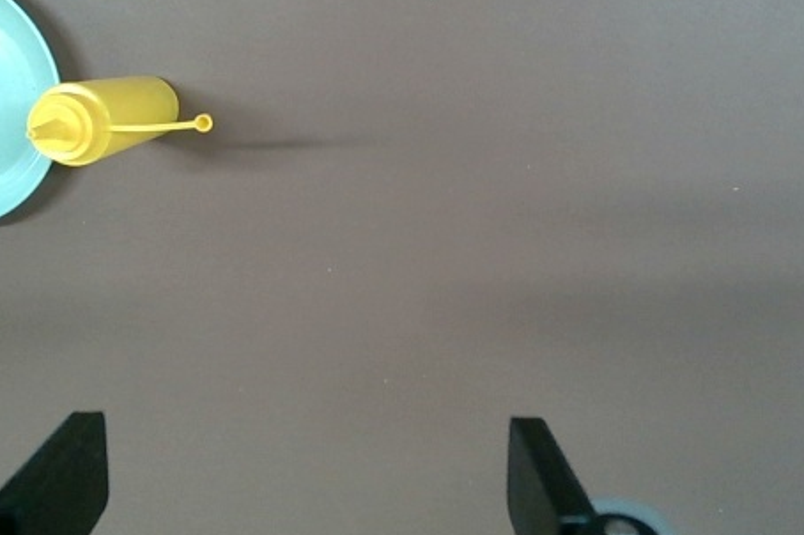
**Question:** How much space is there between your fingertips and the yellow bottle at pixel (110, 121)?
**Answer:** 285 mm.

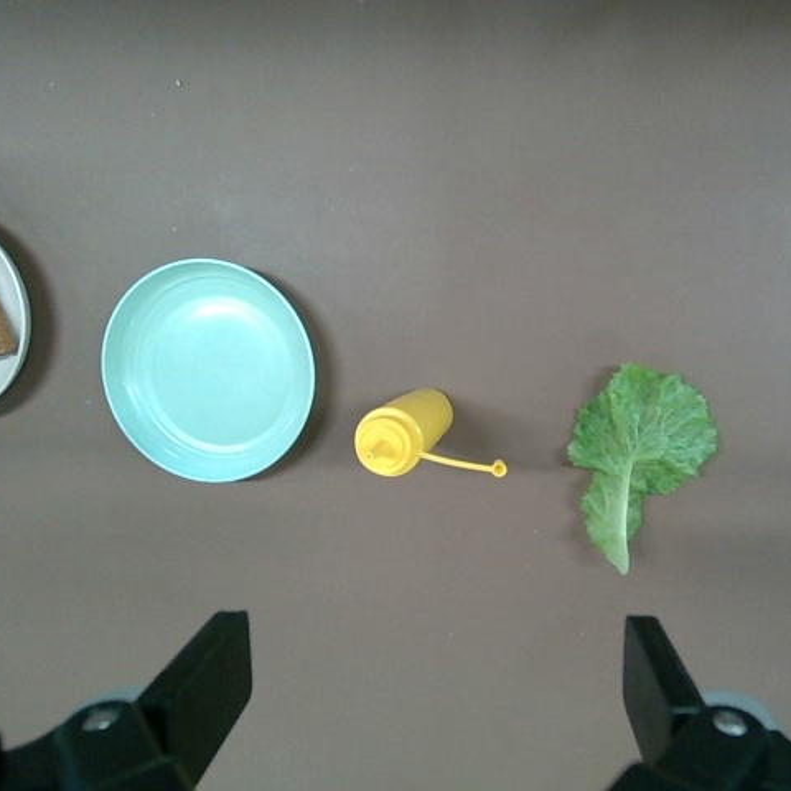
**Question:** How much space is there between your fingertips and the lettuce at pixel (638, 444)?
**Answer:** 397 mm.

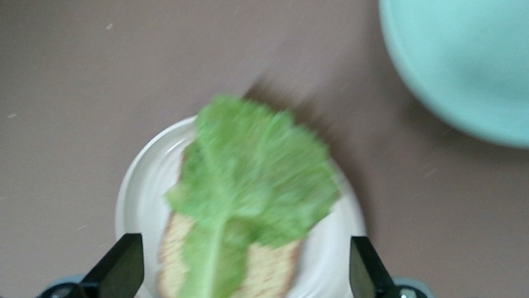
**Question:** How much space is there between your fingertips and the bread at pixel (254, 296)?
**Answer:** 141 mm.

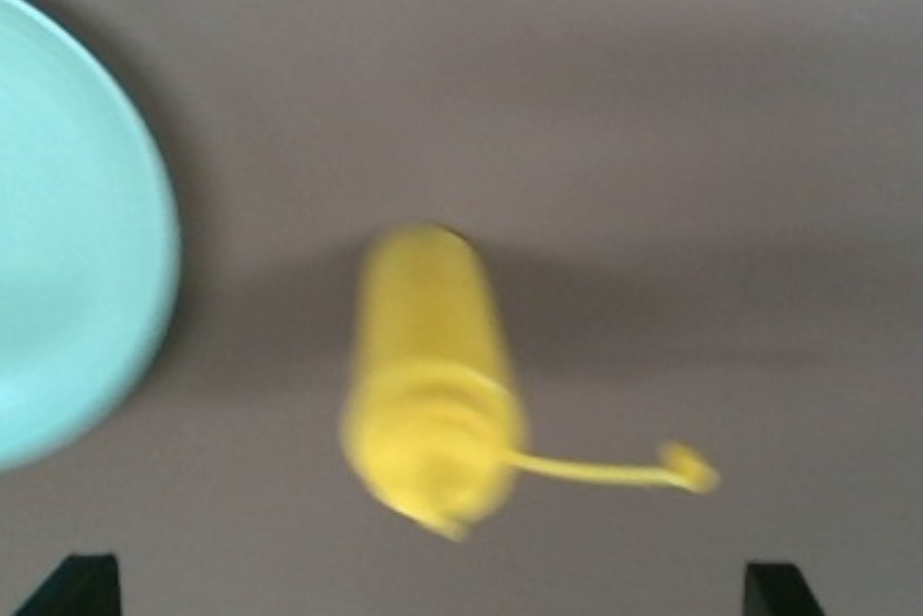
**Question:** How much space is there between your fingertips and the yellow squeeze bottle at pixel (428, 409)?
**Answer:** 129 mm.

